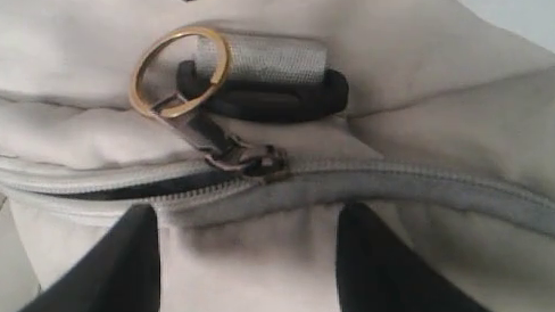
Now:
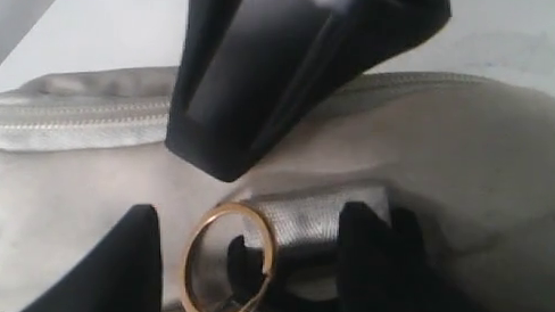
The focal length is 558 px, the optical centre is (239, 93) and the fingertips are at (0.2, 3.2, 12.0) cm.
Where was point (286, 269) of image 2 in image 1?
[229, 87]
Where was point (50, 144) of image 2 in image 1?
out of view
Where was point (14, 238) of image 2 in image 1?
out of view
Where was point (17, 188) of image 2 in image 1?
out of view
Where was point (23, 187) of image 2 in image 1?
out of view
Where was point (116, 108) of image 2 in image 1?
out of view
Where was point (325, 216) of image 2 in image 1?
[272, 58]
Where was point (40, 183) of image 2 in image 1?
out of view
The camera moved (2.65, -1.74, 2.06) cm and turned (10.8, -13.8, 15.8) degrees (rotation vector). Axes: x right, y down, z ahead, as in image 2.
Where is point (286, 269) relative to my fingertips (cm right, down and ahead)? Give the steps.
In image 1: (229, 87)
Lens distortion: small
Without the rotation = (229, 87) rotated by (-10.8, 13.8, -15.8) degrees = (379, 178)
Shift in x = 379 − 286 = 93 px
Pixels from centre = 379 − 239 = 140 px
Depth = (focal length × move right − pixels from centre × move ahead) / shift = (558 × 2.65 − 140 × 2.06) / 93 = (1478.7 − 288.4) / 93 = 1190.3 / 93 = 12.8 cm
Right of the camera = (x − centre x) × depth / focal length = (286 − 239) × 12.8 / 558 = 1.1 cm
Down from the camera = (y − centre y) × depth / focal length = (269 − 93) × 12.8 / 558 = 4.0 cm
Offset = (right, down, depth) − fingertips = (1.1, 4.0, 12.8) − (0.2, 3.2, 12.0) = (0.9, 0.8, 0.8) cm
Between the fingers? maybe
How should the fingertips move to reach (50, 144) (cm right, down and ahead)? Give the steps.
In image 1: out of view, so can't triangulate
Estimated depth ≈ 16.1 cm
Right of the camera = (x − centre x) × depth / focal length = (50 − 239) × 16.1 / 558 = -5.5 cm
Down from the camera = (y − centre y) × depth / focal length = (144 − 93) × 16.1 / 558 = 1.5 cm
Offset = (right, down, depth) − fingertips = (-5.5, 1.5, 16.1) − (0.2, 3.2, 12.0) = (-5.7, -1.7, 4.1) cm
Between the fingers? no
